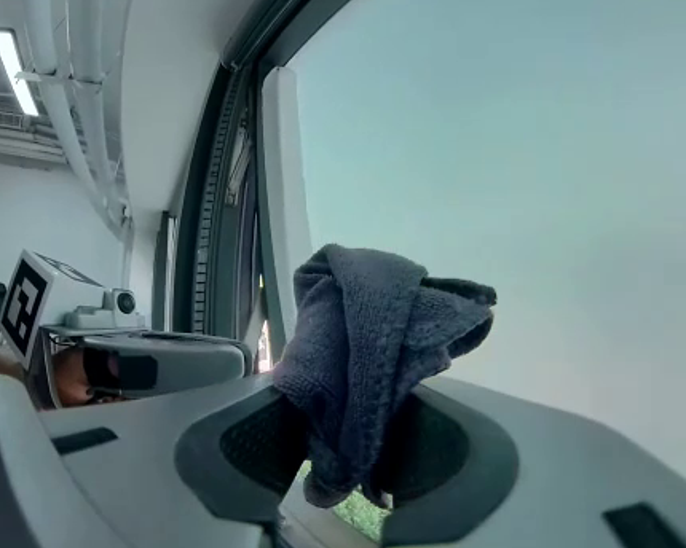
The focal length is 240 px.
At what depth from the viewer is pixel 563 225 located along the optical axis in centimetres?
14.4

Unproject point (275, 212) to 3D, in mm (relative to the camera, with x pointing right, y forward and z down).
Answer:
(-123, 420, -110)

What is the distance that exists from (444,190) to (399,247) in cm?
7.9

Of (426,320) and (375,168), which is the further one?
(375,168)

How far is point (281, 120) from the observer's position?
38.9 cm

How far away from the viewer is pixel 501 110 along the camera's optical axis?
0.162m

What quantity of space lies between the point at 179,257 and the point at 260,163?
21.4 cm

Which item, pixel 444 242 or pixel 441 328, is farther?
pixel 444 242

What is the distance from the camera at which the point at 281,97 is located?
384 millimetres

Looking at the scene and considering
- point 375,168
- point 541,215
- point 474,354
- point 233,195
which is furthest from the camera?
point 233,195

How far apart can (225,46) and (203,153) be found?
23.7 cm

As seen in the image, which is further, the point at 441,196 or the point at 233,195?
the point at 233,195

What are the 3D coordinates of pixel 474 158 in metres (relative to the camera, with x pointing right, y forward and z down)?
(0.122, 0.190, -0.106)

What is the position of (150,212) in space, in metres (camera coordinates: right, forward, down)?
(-1.530, 1.602, -0.456)

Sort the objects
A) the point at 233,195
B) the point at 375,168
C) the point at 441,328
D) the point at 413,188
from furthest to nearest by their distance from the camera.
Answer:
1. the point at 233,195
2. the point at 375,168
3. the point at 413,188
4. the point at 441,328

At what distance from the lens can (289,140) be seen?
0.391 metres

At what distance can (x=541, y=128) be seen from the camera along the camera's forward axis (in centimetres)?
14.2

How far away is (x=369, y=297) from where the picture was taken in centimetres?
8.5

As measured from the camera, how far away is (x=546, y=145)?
5.61 inches

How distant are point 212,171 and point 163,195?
135.9 centimetres

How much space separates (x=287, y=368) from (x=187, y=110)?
94.2cm

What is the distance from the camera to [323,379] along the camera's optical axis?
7.8 cm

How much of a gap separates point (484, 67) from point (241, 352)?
0.317m
